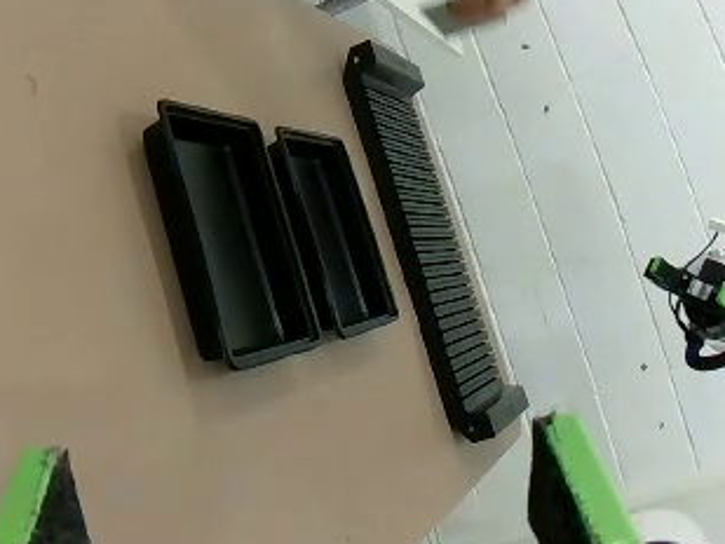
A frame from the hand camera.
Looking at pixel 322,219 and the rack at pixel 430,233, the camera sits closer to pixel 322,219.
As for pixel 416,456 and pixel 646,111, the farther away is pixel 646,111.
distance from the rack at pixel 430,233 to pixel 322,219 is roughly 10 inches
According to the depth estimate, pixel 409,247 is 37 inches from the camera.
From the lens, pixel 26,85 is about 19 inches away.
